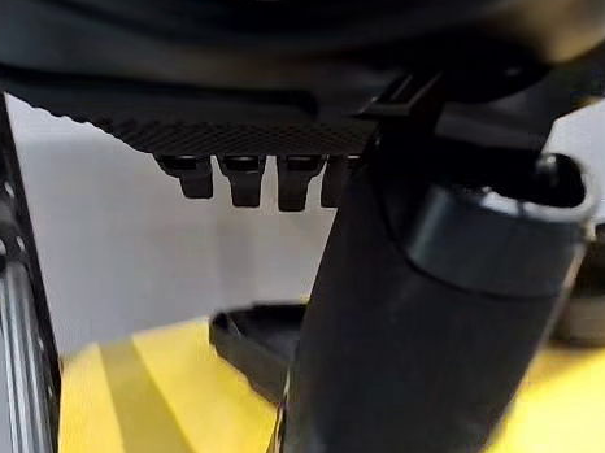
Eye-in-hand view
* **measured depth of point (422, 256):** 6.7 centimetres
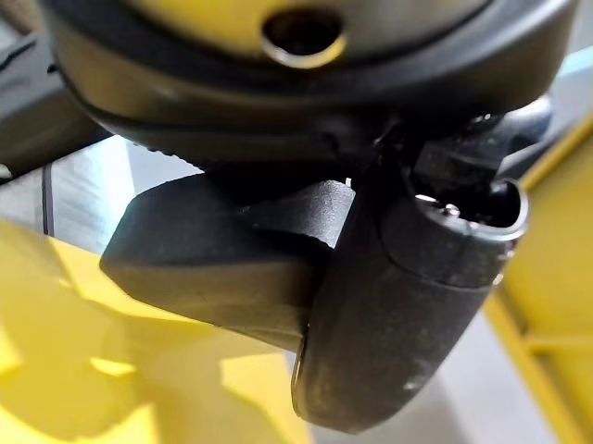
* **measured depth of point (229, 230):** 7.5 centimetres
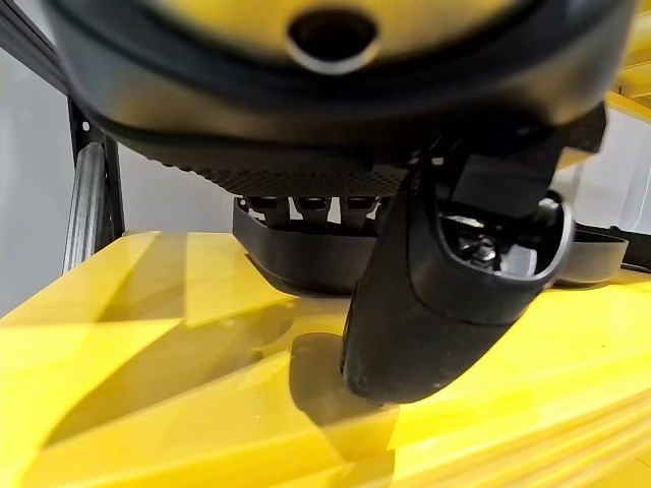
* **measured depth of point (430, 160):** 6.3 centimetres
